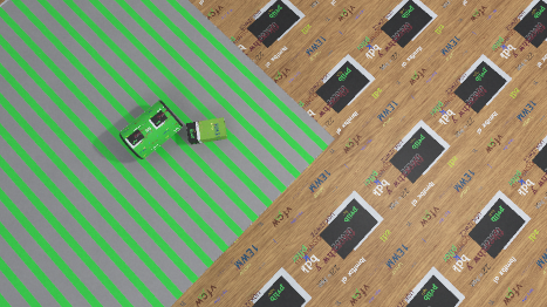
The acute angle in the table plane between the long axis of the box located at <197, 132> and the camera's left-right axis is 10°.
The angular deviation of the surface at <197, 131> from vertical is 90°.
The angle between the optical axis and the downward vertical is 10°.
